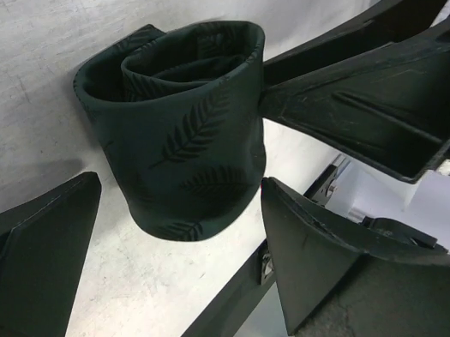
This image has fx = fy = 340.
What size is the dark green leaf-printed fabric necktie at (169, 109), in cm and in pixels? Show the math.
Real size ≈ 9.2 cm
Edges: (168, 32), (171, 239)
Size in pixels = √((171 - 168)² + (239 - 32)²) = 207 px
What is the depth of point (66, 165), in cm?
15.2
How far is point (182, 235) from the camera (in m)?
0.14
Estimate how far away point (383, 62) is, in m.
0.14
